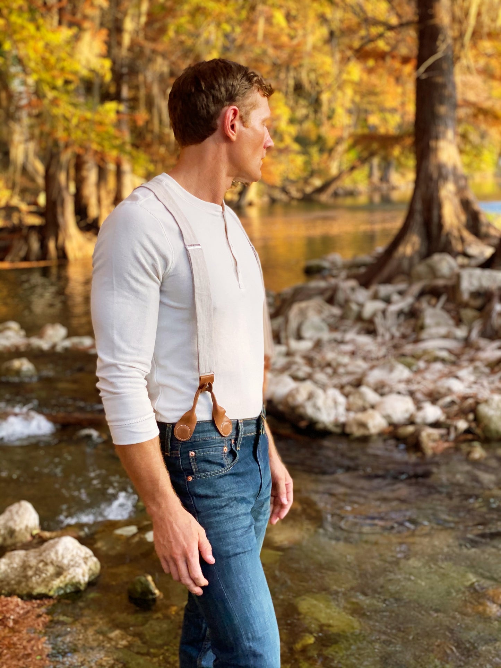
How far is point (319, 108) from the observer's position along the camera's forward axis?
30984 millimetres

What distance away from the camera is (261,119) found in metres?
1.76

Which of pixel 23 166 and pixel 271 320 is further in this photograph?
pixel 23 166

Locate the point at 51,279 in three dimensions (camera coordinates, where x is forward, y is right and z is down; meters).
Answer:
(13.95, -3.75, -1.02)

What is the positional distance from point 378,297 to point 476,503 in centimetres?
447

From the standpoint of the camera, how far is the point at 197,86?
65.1 inches

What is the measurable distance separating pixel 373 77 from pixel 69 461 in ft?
64.9

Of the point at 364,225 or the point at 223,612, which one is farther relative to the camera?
the point at 364,225

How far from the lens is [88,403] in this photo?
20.6ft

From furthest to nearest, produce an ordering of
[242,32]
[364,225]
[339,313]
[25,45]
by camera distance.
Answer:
[364,225], [242,32], [25,45], [339,313]

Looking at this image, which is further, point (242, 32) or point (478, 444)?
point (242, 32)

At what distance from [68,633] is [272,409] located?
323 cm

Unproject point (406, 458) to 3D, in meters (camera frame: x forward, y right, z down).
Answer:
(4.84, 1.02, 0.81)

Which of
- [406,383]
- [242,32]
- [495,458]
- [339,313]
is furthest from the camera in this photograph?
[242,32]

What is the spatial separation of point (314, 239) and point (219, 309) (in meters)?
17.9

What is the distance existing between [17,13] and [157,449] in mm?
10985

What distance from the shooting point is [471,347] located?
652cm

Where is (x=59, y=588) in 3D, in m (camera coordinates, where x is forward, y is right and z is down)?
(3.12, -0.80, 1.07)

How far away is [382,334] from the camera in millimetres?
7285

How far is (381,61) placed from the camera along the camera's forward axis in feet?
38.9

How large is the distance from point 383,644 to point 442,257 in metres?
6.46

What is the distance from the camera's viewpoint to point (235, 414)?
1.73 meters

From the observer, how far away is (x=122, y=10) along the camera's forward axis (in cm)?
1708
